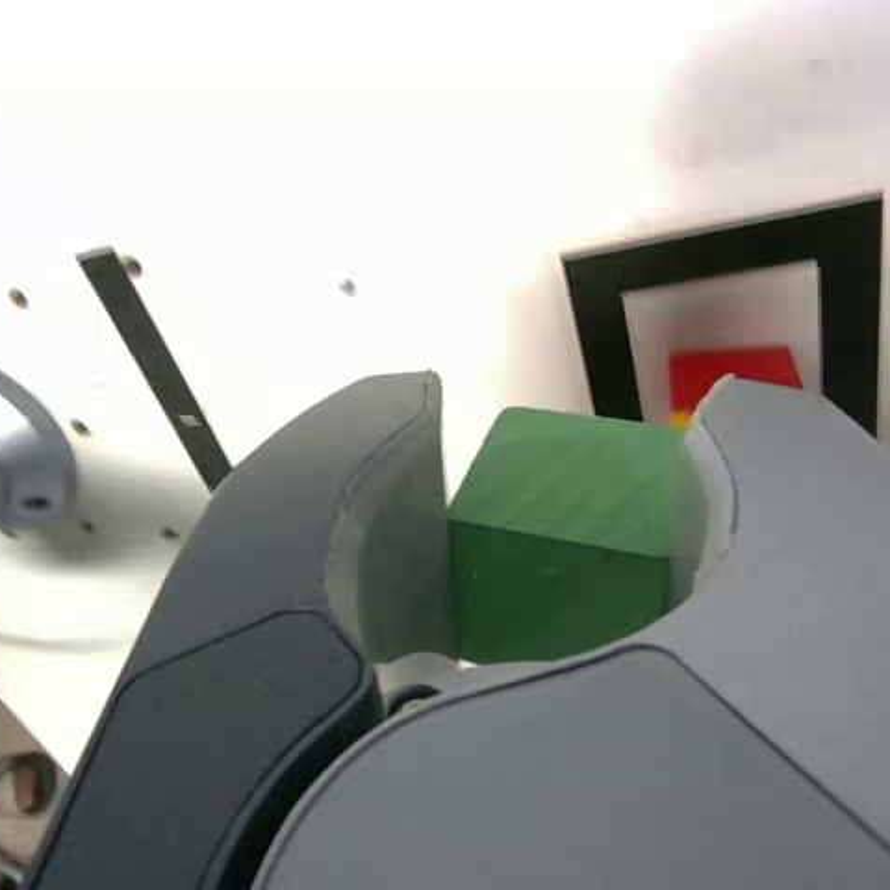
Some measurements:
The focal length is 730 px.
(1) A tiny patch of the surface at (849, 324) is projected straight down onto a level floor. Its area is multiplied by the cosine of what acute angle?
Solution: 1 degree
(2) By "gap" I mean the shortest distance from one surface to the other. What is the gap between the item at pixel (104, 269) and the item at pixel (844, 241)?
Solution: 0.172 metres
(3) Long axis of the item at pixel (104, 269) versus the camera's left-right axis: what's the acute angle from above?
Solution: 72 degrees
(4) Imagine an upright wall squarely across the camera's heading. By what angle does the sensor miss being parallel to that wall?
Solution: 53 degrees
